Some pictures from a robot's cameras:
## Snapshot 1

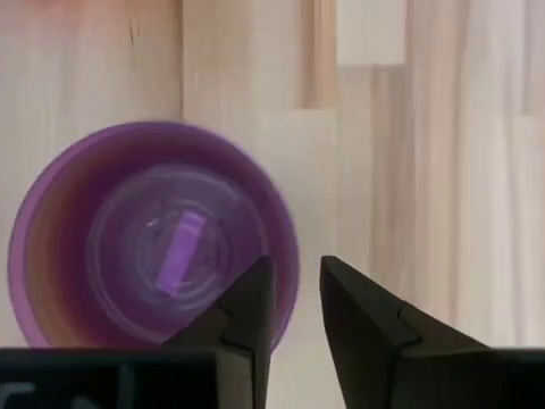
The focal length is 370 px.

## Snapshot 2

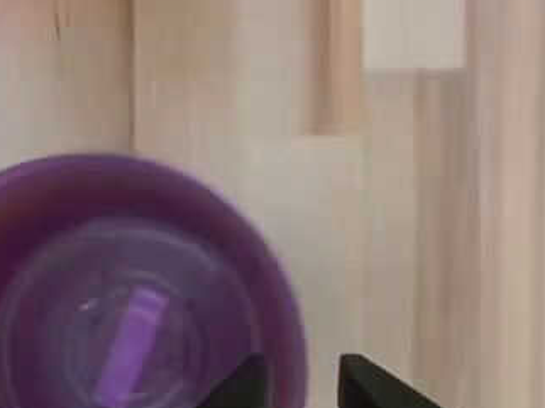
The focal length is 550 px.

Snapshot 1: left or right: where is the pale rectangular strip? right
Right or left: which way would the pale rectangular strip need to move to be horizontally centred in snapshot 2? left
